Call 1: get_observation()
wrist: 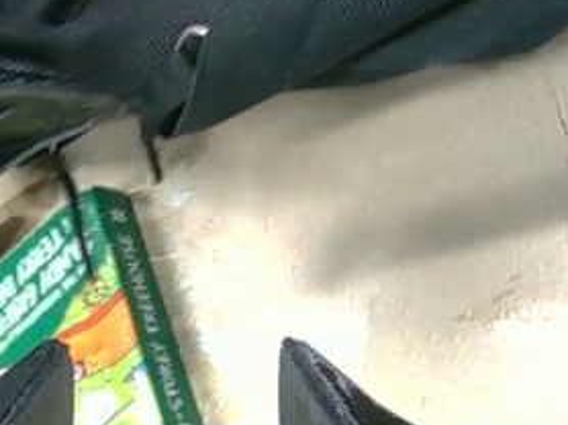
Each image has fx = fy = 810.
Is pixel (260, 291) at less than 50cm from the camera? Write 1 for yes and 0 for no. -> 1
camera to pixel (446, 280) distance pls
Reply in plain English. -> Seen from the camera, pixel (446, 280) lies at a depth of 25.8cm.
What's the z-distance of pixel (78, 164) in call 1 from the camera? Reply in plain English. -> The camera sees pixel (78, 164) in call 1 at a depth of 37.9cm.
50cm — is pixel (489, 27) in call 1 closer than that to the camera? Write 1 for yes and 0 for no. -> 1
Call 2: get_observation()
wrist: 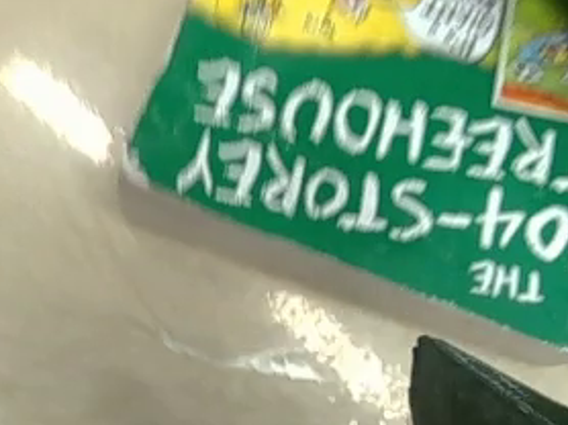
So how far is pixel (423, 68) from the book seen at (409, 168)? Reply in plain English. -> Pixel (423, 68) and the book seen at (409, 168) are 2.9cm apart.
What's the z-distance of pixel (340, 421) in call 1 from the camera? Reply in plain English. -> The estimated depth of pixel (340, 421) in call 1 from the camera is 10.3cm.
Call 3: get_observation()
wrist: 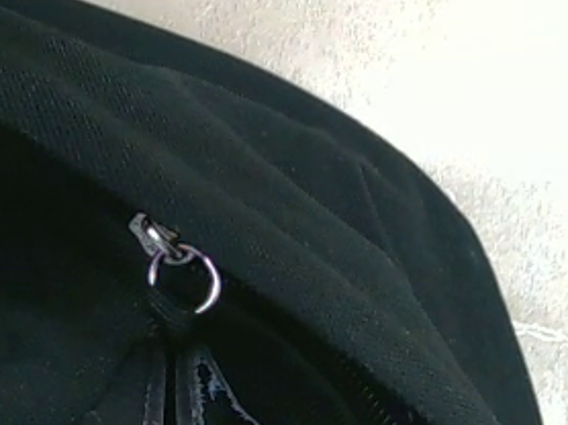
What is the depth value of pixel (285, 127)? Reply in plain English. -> The camera depth at pixel (285, 127) is 18.9cm.
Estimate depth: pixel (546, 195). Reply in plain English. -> The camera sees pixel (546, 195) at a depth of 22.1cm.
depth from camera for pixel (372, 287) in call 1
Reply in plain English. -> From where the picture was taken, pixel (372, 287) in call 1 is about 27.4cm away.
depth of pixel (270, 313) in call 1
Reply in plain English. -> The photo places pixel (270, 313) in call 1 at a depth of 29.8cm.
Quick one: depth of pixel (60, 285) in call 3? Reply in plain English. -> Pixel (60, 285) in call 3 appears at a camera distance of 15.7cm.
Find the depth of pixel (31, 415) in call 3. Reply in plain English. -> Looking through the camera, pixel (31, 415) in call 3 is about 15.6cm away.
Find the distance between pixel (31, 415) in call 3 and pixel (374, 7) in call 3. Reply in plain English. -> The estimated distance from pixel (374, 7) in call 3 to pixel (31, 415) in call 3 is 13.9cm.
